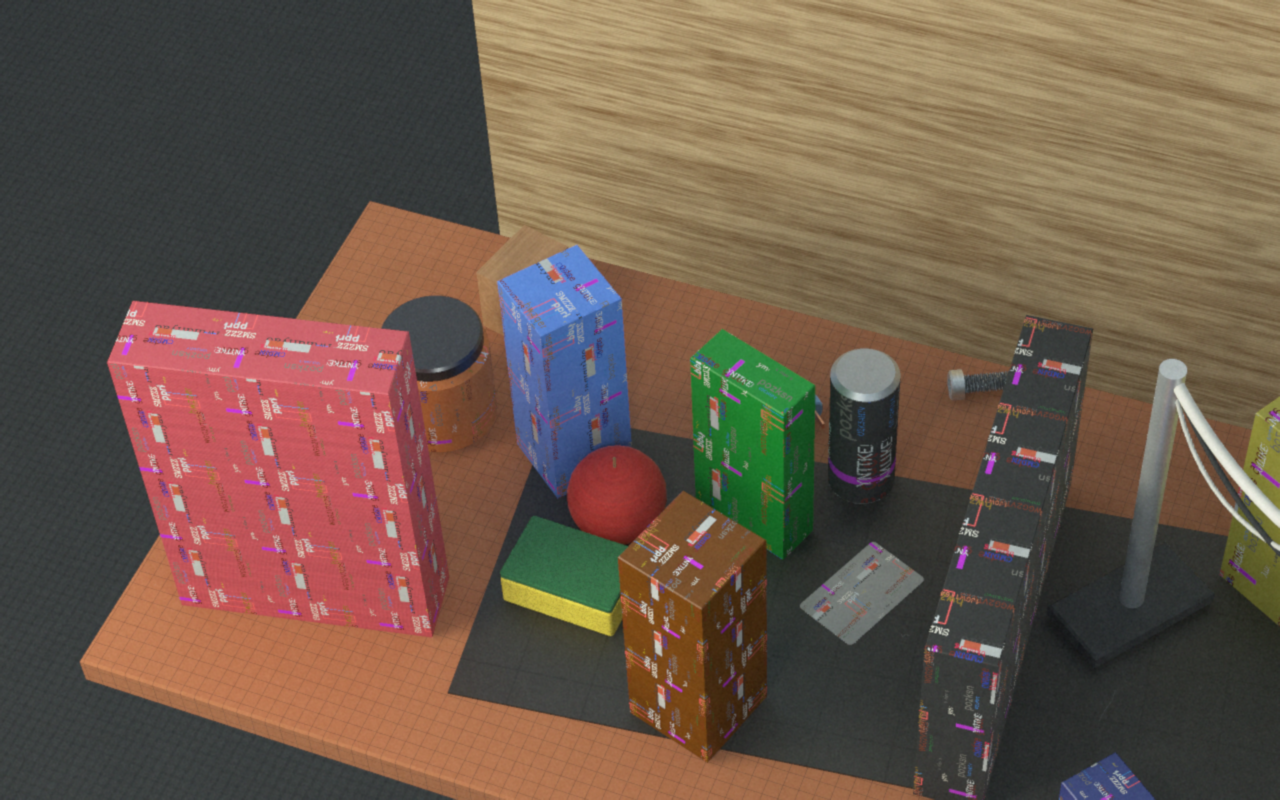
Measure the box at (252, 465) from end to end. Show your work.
Physical span ≈ 21.8 cm
Edge pixels: (135, 452), (434, 486)
Span in pixels = √((434 − 135)² + (486 − 452)²) = 301 px
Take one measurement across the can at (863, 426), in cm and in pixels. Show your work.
Physical span ≈ 5.3 cm
Edge pixels: (829, 425), (897, 427)
Span in pixels = √((897 − 829)² + (427 − 425)²) = 68 px
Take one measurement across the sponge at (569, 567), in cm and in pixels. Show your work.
Physical span ≈ 6.9 cm
Edge pixels: (554, 616), (582, 531)
Span in pixels = √((582 − 554)² + (616 − 531)²) = 89 px
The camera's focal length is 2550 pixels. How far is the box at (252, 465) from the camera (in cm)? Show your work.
Distance from the camera = focal length × physical span ÷ span in pixels = 2550 × 21.8 ÷ 301 = 184.7 cm
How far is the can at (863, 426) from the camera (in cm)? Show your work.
Distance from the camera = focal length × physical span ÷ span in pixels = 2550 × 5.3 ÷ 68 = 198.8 cm
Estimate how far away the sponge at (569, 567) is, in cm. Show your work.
Distance from the camera = focal length × physical span ÷ span in pixels = 2550 × 6.9 ÷ 89 = 197.7 cm
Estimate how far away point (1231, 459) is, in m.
1.72
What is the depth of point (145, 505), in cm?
304.0
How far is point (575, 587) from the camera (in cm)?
193.7
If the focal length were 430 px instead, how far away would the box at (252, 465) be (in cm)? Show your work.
Distance from the camera = focal length × physical span ÷ span in pixels = 430 × 21.8 ÷ 301 = 31.1 cm
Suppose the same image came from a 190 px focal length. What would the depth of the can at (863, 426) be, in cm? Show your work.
Distance from the camera = focal length × physical span ÷ span in pixels = 190 × 5.3 ÷ 68 = 14.8 cm
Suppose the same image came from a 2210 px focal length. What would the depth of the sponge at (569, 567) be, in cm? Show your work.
Distance from the camera = focal length × physical span ÷ span in pixels = 2210 × 6.9 ÷ 89 = 171.3 cm
